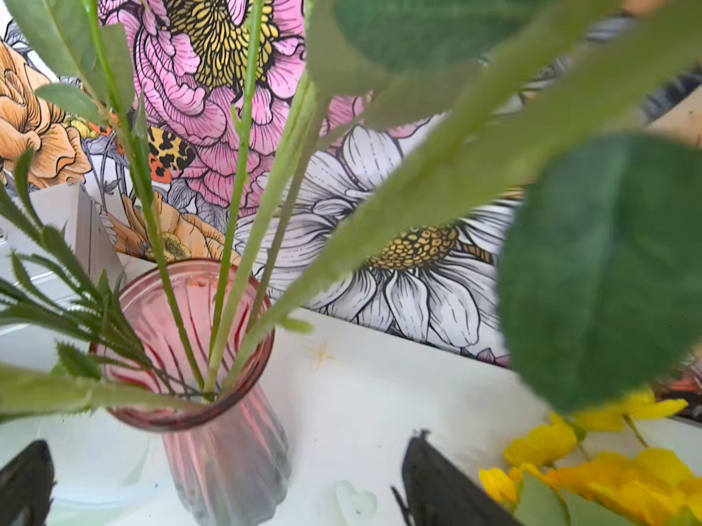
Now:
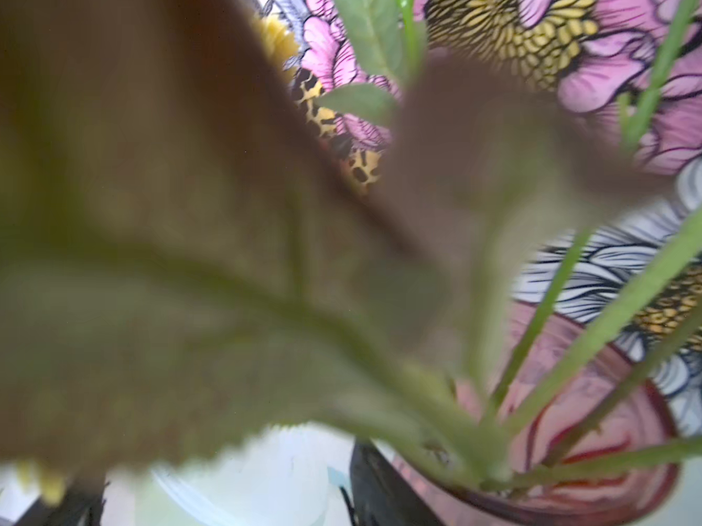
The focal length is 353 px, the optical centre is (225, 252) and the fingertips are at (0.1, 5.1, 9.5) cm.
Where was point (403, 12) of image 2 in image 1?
[89, 17]
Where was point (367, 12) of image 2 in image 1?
[49, 15]
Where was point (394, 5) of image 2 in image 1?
[80, 9]
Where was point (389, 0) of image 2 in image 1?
[74, 4]
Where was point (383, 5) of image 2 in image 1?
[68, 8]
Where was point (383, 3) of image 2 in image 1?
[68, 6]
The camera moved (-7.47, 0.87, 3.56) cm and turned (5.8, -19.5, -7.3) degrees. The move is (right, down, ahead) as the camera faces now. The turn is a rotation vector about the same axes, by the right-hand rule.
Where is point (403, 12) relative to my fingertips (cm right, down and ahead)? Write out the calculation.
In image 1: (89, 17)
Lens distortion: small
With the camera's turn undone = (89, 17) rotated by (-5.8, 19.5, 7.3) degrees = (244, 70)
Shift in x = 244 − 403 = -159 px
Pixels from centre = 244 − 225 = 19 px
Depth = (focal length × move right − pixels from centre × move ahead) / shift = (353 × (-7.47) − 19 × 3.56) / (-159) = (-2636.91 − 67.64) / (-159) = -2704.55 / (-159) = 17.0 cm
Right of the camera ≈ 8.6 cm
Down from the camera ≈ -10.8 cm
From the fingertips = (right, down, depth) − fingertips = (8.6, -10.8, 17.0) − (0.1, 5.1, 9.5) = (8.5, -15.9, 7.5) cm
Between the fingers? no
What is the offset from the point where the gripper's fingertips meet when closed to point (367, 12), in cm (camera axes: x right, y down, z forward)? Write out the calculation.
In image 1: (49, 15)
Lens distortion: small
With the camera's turn undone = (49, 15) rotated by (-5.8, 19.5, 7.3) degrees = (211, 70)
Shift in x = 211 − 367 = -156 px
Pixels from centre = 211 − 225 = -14 px
Depth = (focal length × move right − pixels from centre × move ahead) / shift = (353 × (-7.47) − (-14) × 3.56) / (-156) = (-2636.91 − (-49.84)) / (-156) = -2587.07 / (-156) = 16.6 cm
Right of the camera ≈ 6.7 cm
Down from the camera ≈ -10.5 cm
From the fingertips = (right, down, depth) − fingertips = (6.7, -10.5, 16.6) − (0.1, 5.1, 9.5) = (6.6, -15.6, 7.1) cm
Between the fingers? no
